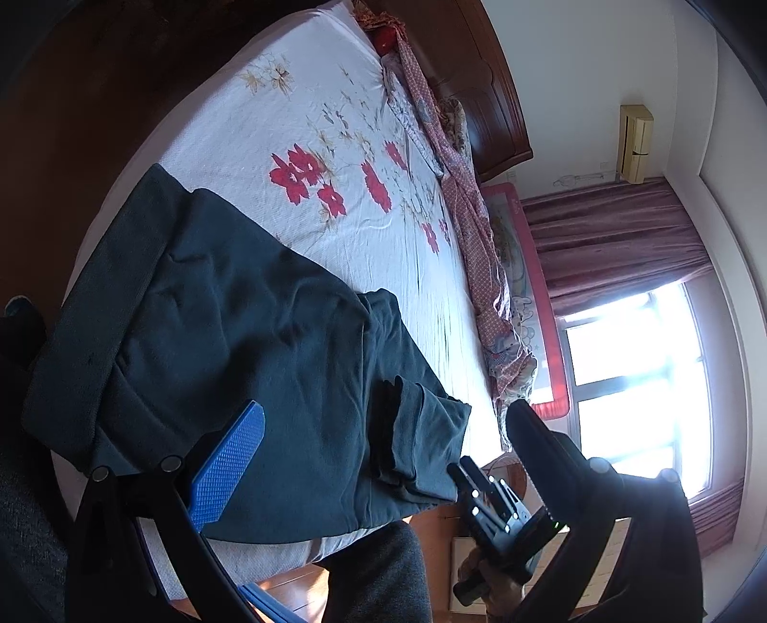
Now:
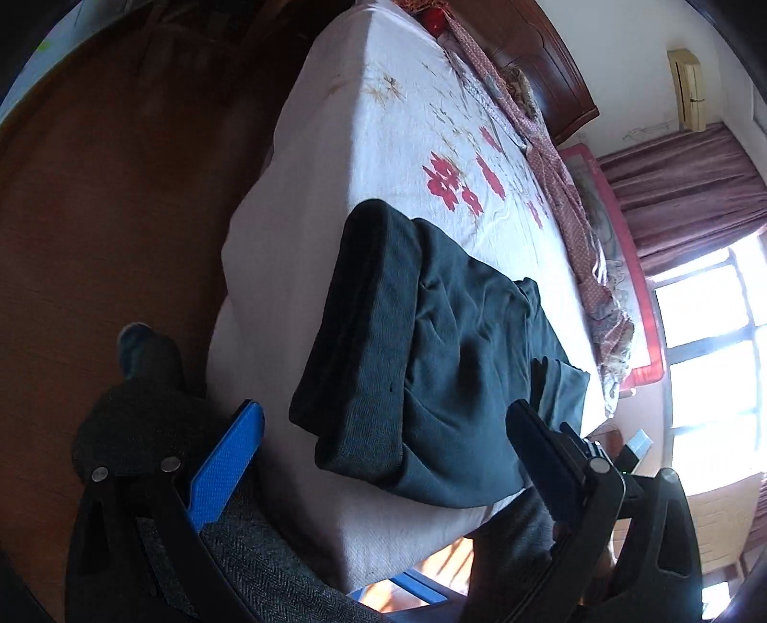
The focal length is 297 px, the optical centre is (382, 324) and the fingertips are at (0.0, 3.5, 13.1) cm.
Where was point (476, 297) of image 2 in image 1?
[280, 293]
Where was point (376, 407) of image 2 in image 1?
[66, 374]
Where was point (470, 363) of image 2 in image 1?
[242, 364]
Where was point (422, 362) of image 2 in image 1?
[142, 342]
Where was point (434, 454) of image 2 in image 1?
[138, 450]
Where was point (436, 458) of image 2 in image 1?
[140, 456]
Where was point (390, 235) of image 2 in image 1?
[136, 194]
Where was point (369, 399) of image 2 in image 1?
[59, 363]
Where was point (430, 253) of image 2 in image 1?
[185, 222]
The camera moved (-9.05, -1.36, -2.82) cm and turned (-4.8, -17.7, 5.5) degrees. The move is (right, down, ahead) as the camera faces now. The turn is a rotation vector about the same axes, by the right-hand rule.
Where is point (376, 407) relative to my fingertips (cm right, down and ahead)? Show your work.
Same point in image 1: (66, 374)
Lens distortion: too large to triangulate
Estimated depth ~ 12.3 cm
Right of the camera ~ -0.3 cm
Down from the camera ~ 3.6 cm
From the fingertips = (right, down, depth) - fingertips = (-0.3, 3.6, 12.3) - (0.0, 3.5, 13.1) = (-0.3, 0.1, -0.8) cm
Is that point where the fingertips would close? yes
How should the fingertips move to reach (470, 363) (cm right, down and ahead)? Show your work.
Same point in image 1: (242, 364)
Lens distortion: too large to triangulate
Estimated depth ~ 20.7 cm
Right of the camera ~ 6.3 cm
Down from the camera ~ 2.8 cm
From the fingertips = (right, down, depth) - fingertips = (6.3, 2.8, 20.7) - (0.0, 3.5, 13.1) = (6.3, -0.7, 7.6) cm
Is that point where the fingertips would close? no
